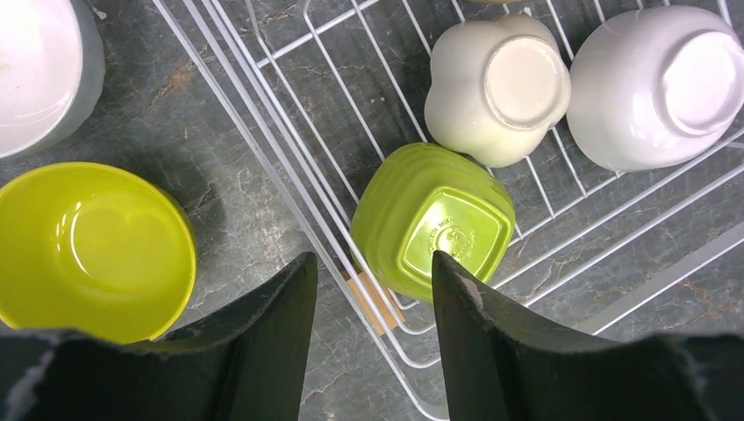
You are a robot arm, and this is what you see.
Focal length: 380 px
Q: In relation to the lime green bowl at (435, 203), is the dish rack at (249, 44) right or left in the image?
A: left
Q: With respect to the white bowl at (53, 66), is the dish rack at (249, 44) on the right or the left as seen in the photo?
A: right
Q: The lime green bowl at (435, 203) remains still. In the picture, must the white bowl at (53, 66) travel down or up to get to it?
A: down
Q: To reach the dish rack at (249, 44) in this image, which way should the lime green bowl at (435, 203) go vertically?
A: up
